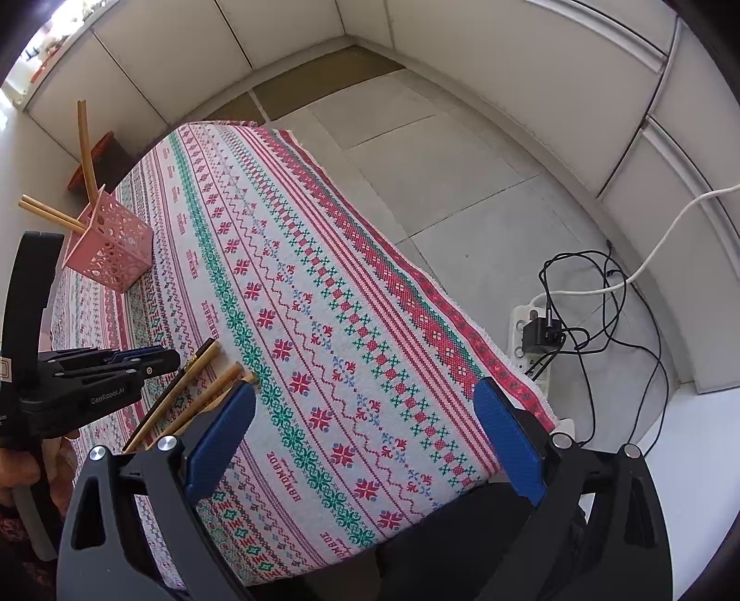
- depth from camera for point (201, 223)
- 10.3 in or so.
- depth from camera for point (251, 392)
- 4.1 in or so.
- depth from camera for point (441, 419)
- 6.4 in or so.
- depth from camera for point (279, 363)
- 7.8 in or so.
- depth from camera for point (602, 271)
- 15.9 in or so.
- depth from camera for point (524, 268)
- 17.5 in or so.
